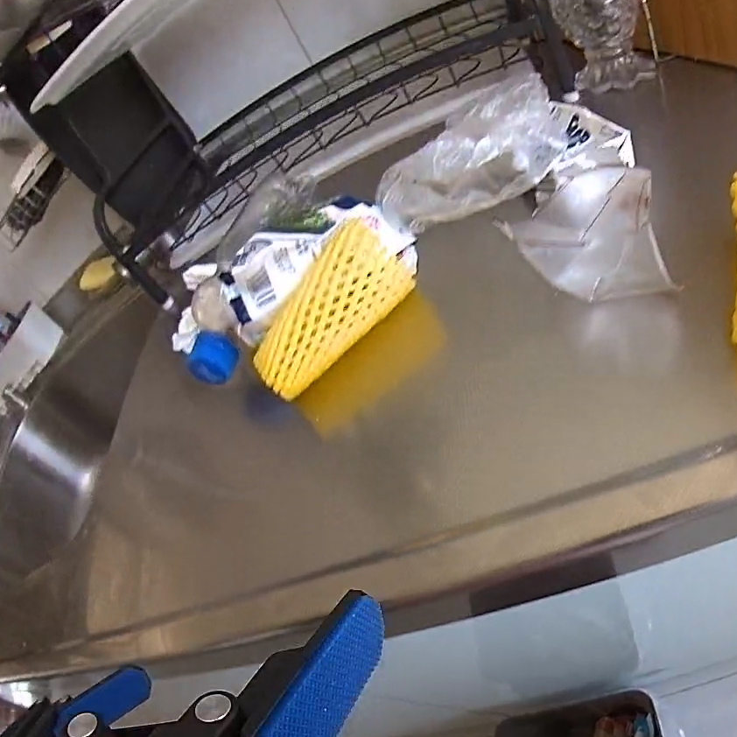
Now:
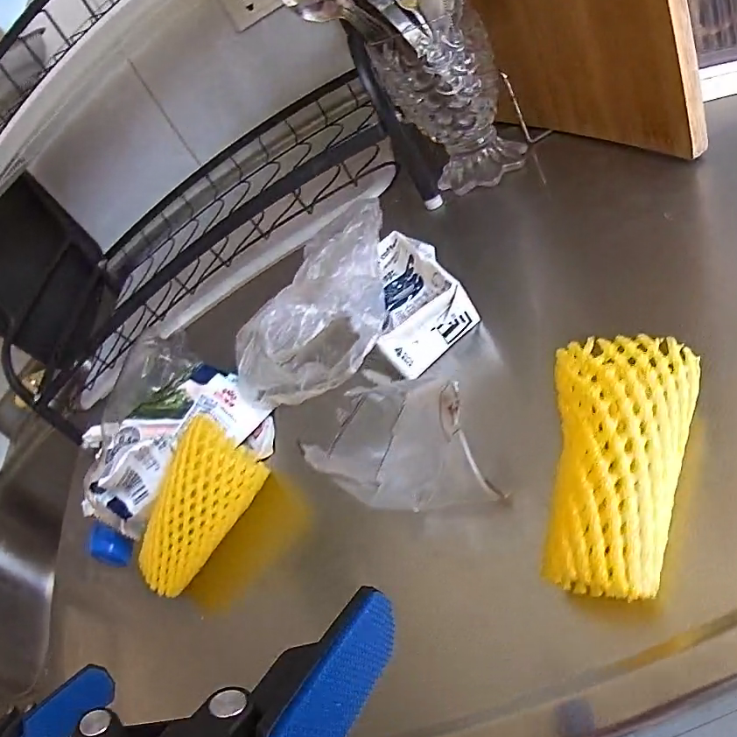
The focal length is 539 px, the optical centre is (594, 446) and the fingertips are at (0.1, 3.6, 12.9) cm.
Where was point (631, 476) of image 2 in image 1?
out of view
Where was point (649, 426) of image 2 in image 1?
out of view
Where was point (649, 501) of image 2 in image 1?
out of view
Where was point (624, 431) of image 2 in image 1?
out of view
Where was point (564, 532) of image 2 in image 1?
out of view
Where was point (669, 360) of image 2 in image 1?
out of view
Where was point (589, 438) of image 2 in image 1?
out of view
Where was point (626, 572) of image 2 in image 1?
out of view
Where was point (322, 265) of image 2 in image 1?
[495, 108]
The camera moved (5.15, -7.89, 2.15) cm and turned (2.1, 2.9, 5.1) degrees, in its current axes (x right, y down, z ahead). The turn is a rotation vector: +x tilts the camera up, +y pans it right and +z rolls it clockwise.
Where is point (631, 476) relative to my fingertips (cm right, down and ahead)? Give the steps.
In image 1: out of view, so can't triangulate
Depth ≈ 16.2 cm
Right of the camera = (x - centre x) · depth / focal length = (631 - 594) · 16.2 / 539 = 1.1 cm
Down from the camera = (y - centre y) · depth / focal length = (476 - 446) · 16.2 / 539 = 0.9 cm
Offset = (right, down, depth) - fingertips = (1.1, 0.9, 16.2) - (0.1, 3.6, 12.9) = (1.0, -2.7, 3.3) cm
Between the fingers? no
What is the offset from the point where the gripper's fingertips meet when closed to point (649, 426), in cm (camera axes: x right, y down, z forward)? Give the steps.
In image 1: out of view, so can't triangulate
Depth ≈ 16.8 cm
Right of the camera = (x - centre x) · depth / focal length = (649 - 594) · 16.8 / 539 = 1.7 cm
Down from the camera = (y - centre y) · depth / focal length = (426 - 446) · 16.8 / 539 = -0.6 cm
Offset = (right, down, depth) - fingertips = (1.7, -0.6, 16.8) - (0.1, 3.6, 12.9) = (1.6, -4.2, 3.9) cm
Between the fingers? no
